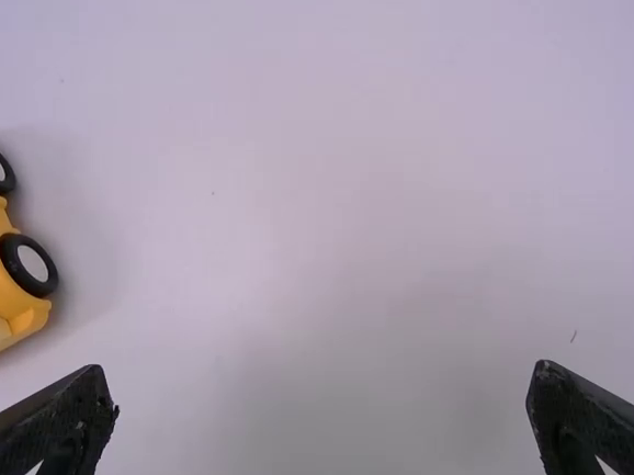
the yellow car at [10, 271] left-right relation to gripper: left
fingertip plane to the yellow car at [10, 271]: 0.059 metres
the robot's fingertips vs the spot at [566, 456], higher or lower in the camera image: higher
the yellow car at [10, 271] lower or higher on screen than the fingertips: higher
